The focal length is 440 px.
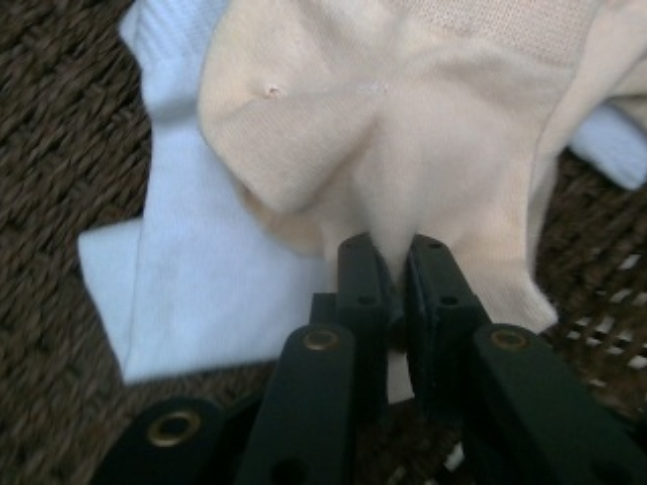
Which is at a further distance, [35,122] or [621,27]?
[35,122]

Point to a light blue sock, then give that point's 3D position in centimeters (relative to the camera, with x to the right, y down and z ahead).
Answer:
(170, 273), at (-4.5, 0.9, 13.3)

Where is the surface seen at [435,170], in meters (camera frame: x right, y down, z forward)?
(0.024, -0.015, 0.093)

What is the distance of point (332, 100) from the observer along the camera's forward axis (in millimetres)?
91

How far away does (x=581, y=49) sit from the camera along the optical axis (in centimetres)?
8.9

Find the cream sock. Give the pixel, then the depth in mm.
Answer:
(405, 132), 91 mm

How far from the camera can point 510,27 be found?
3.42 inches

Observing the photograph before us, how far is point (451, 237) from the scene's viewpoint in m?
0.100

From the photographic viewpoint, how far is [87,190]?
14.1 centimetres

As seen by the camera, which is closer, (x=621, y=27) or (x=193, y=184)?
(x=621, y=27)

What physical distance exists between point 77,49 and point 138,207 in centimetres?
5.1

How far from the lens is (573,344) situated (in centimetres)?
14.8

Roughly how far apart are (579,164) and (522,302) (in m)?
0.090

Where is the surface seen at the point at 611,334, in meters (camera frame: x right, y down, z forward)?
(0.095, 0.030, 0.138)

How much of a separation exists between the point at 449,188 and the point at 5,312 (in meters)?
0.137

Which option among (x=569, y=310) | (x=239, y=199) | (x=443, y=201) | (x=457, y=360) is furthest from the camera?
(x=569, y=310)

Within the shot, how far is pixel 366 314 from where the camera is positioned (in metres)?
0.076

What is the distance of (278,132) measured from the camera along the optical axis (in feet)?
0.298

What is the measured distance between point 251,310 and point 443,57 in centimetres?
8.9
